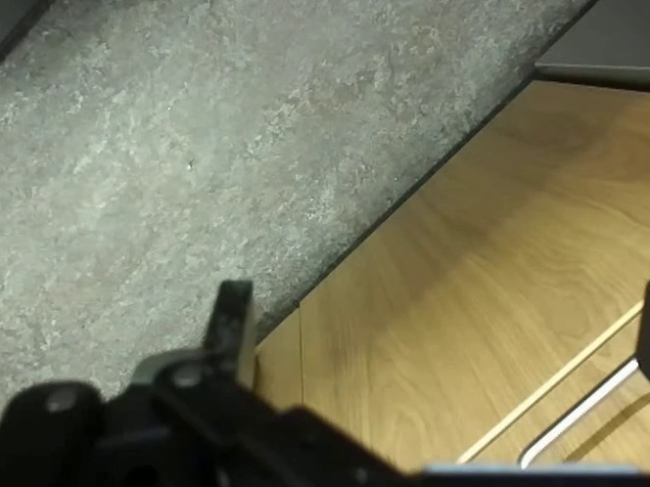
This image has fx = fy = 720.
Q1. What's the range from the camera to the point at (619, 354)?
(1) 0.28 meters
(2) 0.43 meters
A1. 2

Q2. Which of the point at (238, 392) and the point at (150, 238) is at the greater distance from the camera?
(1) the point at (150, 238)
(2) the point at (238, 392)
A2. 1

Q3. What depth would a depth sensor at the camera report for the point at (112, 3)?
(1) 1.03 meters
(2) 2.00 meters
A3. 1

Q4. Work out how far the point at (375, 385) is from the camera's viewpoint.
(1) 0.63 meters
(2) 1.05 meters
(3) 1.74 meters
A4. 1

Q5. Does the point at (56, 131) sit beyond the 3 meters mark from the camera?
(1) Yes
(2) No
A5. 2

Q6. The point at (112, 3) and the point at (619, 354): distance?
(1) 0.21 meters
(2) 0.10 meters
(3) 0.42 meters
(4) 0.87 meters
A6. 4

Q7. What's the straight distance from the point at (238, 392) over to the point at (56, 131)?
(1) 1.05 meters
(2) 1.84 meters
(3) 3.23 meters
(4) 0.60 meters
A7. 1

